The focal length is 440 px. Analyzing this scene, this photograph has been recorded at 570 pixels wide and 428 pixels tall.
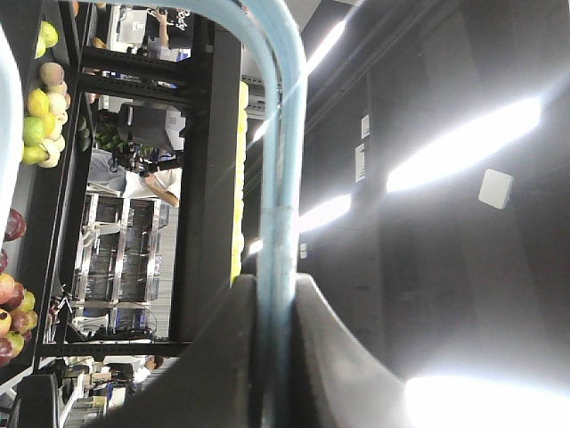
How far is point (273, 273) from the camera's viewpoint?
0.342 feet

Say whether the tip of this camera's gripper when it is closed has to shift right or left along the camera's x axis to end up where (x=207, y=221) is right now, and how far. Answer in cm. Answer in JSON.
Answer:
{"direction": "left", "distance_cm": 22.0}

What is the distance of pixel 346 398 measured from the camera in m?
0.07

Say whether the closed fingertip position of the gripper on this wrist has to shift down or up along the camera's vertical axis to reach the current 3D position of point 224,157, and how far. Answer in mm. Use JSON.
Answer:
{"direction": "up", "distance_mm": 159}

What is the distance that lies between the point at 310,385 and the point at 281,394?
1.6 cm

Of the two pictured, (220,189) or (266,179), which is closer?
(266,179)

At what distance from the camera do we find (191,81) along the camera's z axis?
1.97m

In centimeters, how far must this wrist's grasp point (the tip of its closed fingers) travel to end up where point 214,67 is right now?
155.1

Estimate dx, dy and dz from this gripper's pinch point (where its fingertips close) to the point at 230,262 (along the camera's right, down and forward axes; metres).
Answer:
(-0.145, 0.192, 1.318)

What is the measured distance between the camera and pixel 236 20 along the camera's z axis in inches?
4.59

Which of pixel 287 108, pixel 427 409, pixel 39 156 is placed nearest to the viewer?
pixel 427 409

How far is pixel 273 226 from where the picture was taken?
107mm

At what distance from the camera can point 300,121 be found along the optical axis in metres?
0.11

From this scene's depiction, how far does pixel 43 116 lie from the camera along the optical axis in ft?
4.33

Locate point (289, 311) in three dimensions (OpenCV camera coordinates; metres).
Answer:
(0.003, 0.027, 0.104)

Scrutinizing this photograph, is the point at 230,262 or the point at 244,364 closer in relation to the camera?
the point at 244,364

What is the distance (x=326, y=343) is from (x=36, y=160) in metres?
1.35

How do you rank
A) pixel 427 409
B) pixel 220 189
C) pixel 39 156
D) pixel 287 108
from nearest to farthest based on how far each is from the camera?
pixel 427 409
pixel 287 108
pixel 39 156
pixel 220 189

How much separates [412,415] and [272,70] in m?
0.09

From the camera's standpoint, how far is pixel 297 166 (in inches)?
4.42

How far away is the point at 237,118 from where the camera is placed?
1.55 meters

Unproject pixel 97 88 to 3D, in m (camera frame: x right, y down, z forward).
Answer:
(-0.728, -0.437, 1.824)

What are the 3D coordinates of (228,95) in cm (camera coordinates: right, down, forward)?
(-16.3, -35.2, 156.5)

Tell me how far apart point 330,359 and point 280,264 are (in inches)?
1.18

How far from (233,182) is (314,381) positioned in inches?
55.98

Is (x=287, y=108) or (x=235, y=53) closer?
(x=287, y=108)
